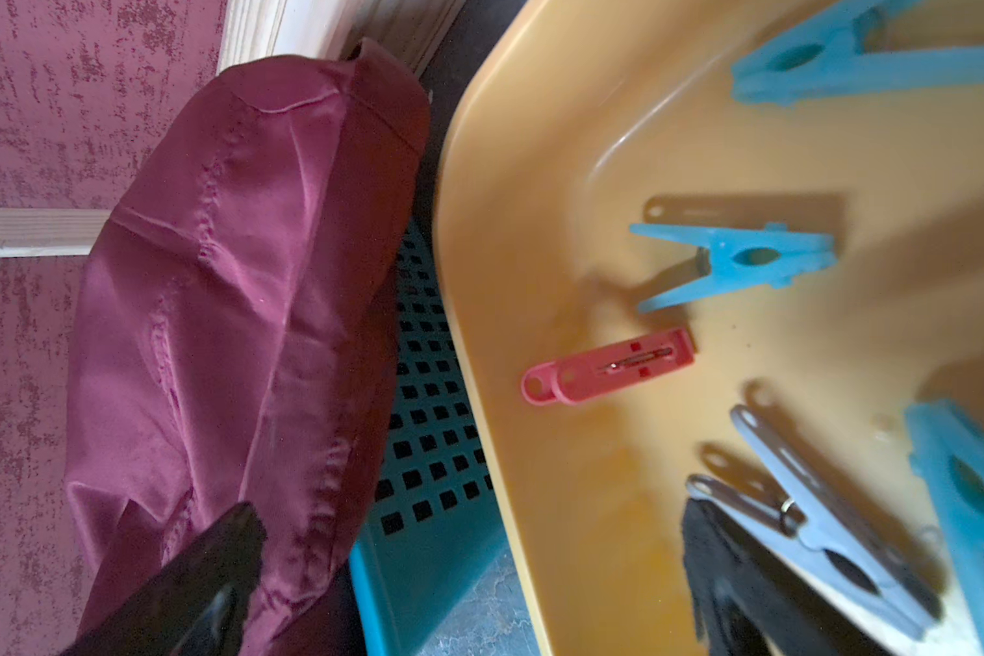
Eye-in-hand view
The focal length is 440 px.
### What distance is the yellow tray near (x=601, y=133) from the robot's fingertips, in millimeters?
Looks like 128 millimeters.

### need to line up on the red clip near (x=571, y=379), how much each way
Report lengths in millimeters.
29 millimeters to the right and 9 millimeters up, roughly.

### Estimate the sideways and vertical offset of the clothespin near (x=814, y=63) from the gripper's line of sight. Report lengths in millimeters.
Correction is 86 millimeters to the right and 84 millimeters up.

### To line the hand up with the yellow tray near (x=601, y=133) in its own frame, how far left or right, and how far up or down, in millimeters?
To line the gripper up with the yellow tray near (x=601, y=133) in its own frame, it should move 47 millimeters to the right and 62 millimeters up.

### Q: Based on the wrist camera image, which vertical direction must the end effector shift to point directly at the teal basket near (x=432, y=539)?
In the picture, down.

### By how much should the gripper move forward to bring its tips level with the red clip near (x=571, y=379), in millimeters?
That'd be 38 millimeters.

